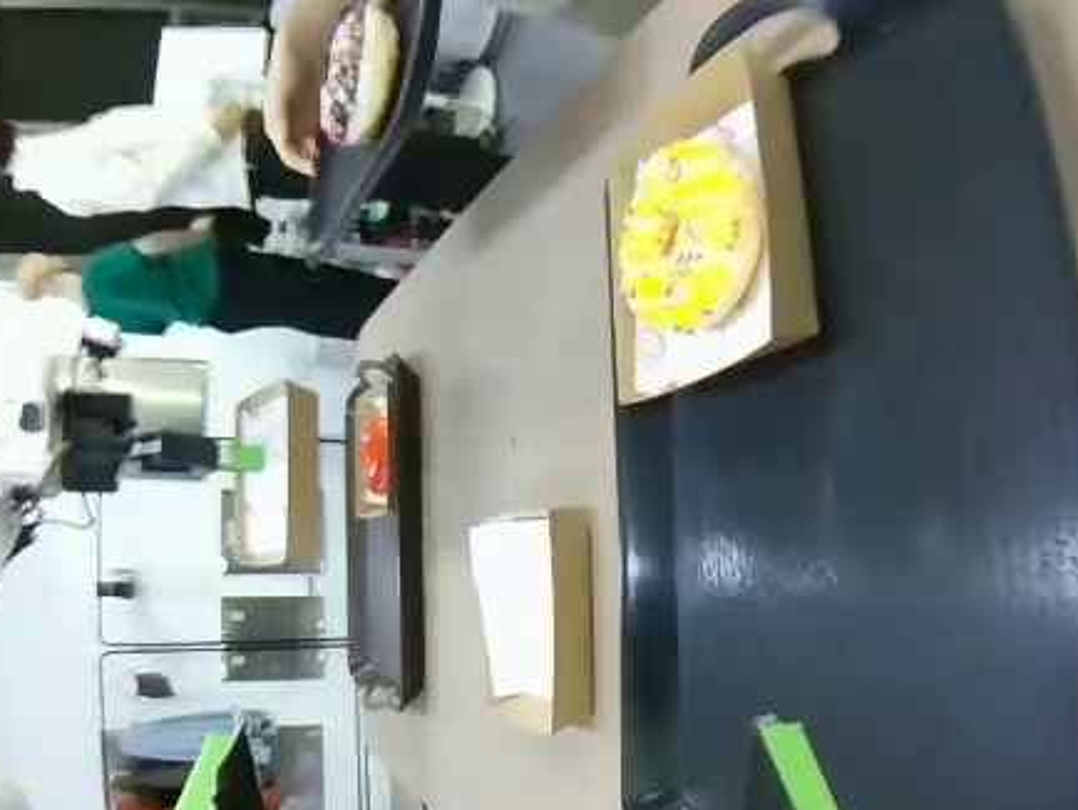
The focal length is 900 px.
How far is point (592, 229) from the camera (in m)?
0.56
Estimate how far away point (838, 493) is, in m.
0.34
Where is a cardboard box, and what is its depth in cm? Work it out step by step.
Position in the image: (276, 416)
Edge pixels: (276, 383), (276, 565)
Size in pixels = 565 - 383 = 182 px
Physical size ~ 14.8 cm
Distance from the camera = focal length * physical size / size in pixels = 900 * 14.8 / 182 = 73.2 cm
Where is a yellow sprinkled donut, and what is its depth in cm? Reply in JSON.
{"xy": [691, 222], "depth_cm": 38.8}
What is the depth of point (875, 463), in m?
0.33
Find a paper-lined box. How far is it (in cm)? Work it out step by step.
Position in the image: (525, 557)
Edge pixels: (529, 513), (534, 732)
Size in pixels = sqrt((534 - 529)**2 + (732 - 513)**2) = 219 px
Physical size ~ 14.7 cm
Distance from the camera = focal length * physical size / size in pixels = 900 * 14.7 / 219 = 60.4 cm
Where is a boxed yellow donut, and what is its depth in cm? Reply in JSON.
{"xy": [714, 291], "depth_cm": 37.9}
